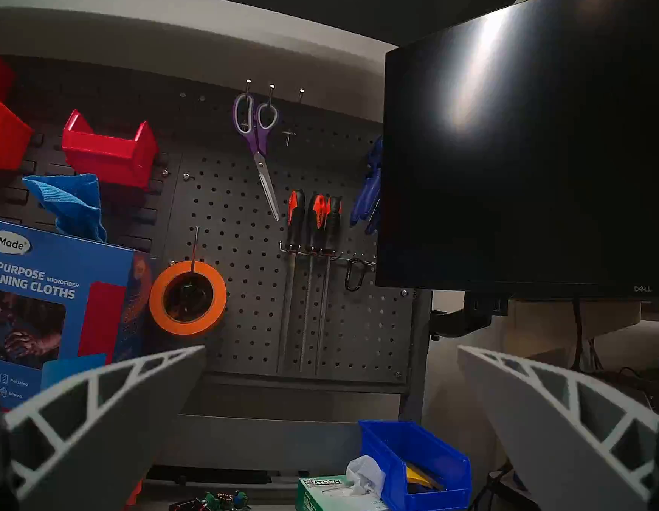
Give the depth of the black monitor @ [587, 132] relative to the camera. roughly 342 mm
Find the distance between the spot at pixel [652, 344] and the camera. roughly 1027 mm
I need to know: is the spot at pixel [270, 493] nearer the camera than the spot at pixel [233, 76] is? yes
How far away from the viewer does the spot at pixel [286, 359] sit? roughly 623 mm
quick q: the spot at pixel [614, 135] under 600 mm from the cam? yes
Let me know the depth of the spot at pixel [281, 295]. roughly 639 mm
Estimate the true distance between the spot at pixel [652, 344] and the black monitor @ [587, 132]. roughly 1115 mm
